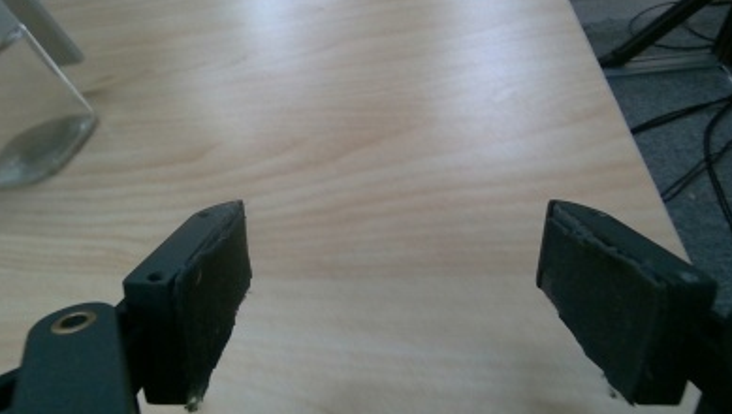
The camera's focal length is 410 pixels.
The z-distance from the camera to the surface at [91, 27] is 42.0 centimeters.
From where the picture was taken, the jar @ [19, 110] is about 26.0 centimeters away.
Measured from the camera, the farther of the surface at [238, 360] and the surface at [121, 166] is the surface at [121, 166].
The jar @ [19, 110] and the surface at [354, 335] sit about 27.5 centimeters from each other.
